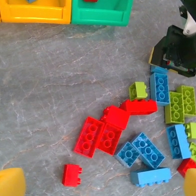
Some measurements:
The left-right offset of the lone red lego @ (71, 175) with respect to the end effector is 0.049 m to the left.
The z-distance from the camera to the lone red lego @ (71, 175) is 0.298 m.
